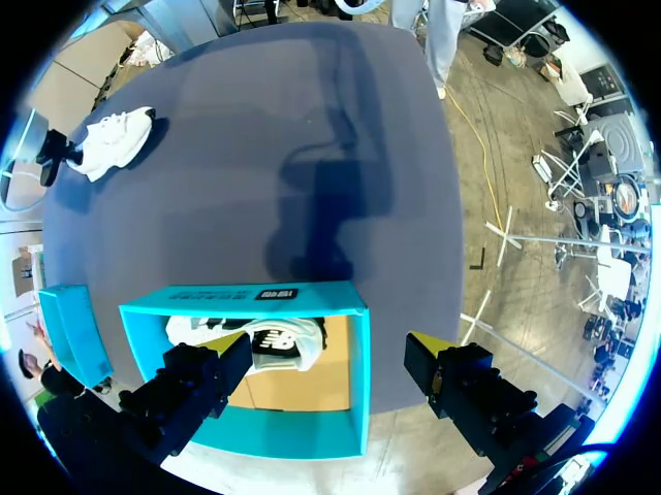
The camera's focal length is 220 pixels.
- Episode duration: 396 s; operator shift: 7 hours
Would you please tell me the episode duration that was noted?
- The noted episode duration is 396 s.
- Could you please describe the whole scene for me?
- A robot with two dark grippers is working over a grey table, where an open turquoise box holds a white and black shoe. Another white shoe is near the far left of the table, held by or next to another gripper. Around the table is a cluttered workspace with equipment, stands and cables on the floor.
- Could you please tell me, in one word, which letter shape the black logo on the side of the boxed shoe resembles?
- N
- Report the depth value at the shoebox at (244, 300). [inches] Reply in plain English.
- The shoebox at (244, 300) is at a depth of 10.5 inches.
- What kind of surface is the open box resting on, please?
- A smooth grey tabletop
